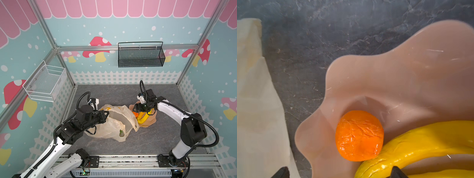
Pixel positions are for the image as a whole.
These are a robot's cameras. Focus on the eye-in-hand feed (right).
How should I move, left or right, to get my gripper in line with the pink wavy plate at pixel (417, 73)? Right
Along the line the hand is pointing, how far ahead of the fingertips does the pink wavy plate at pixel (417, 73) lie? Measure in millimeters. About 60 millimeters
